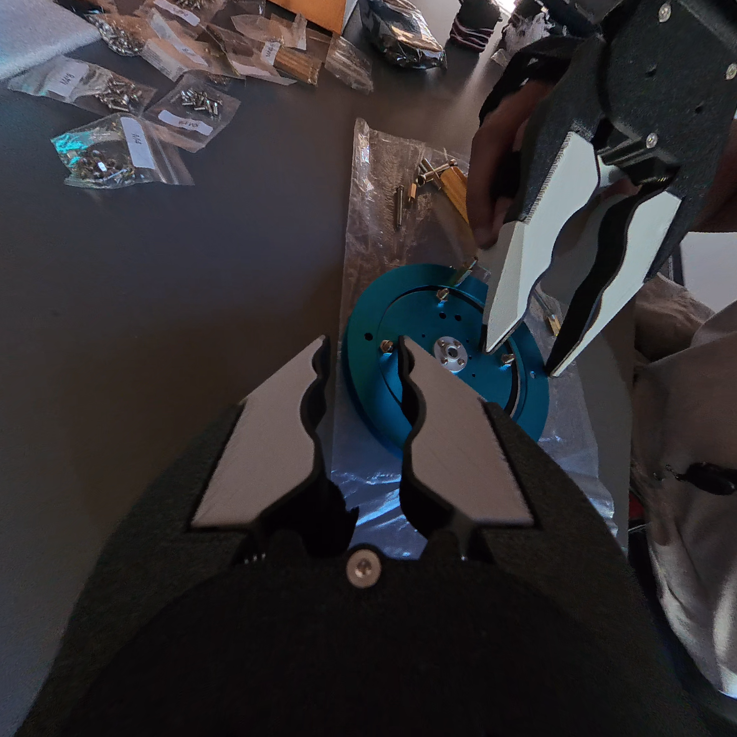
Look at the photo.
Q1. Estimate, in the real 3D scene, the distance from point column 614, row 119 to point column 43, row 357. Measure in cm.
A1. ~26.2 cm

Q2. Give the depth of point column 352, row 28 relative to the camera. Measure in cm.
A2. ~30.1 cm

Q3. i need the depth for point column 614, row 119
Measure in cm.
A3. ~13.2 cm

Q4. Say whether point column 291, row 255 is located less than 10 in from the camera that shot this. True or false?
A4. True

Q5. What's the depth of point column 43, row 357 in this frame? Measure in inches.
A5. ~5.1 in

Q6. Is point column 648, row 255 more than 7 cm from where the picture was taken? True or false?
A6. True

